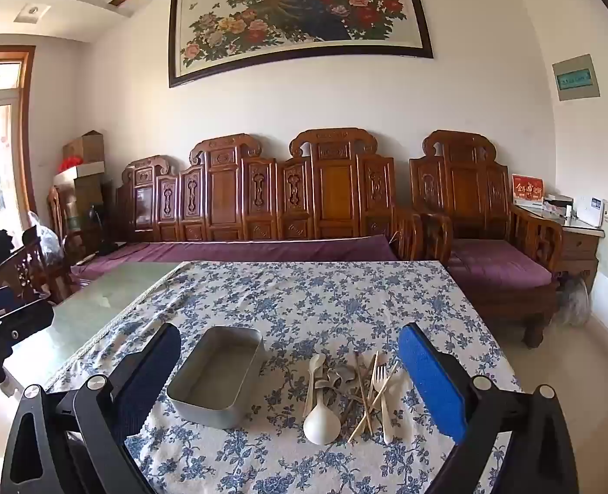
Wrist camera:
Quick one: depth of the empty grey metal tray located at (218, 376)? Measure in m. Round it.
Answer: 0.45 meters
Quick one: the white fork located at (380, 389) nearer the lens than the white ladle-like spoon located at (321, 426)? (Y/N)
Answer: N
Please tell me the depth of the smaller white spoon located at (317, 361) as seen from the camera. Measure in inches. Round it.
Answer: 18 inches
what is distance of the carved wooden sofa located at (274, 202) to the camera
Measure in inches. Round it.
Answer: 63 inches
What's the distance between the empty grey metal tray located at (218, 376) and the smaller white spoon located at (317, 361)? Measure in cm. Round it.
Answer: 19 centimeters
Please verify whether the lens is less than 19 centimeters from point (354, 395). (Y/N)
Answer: N
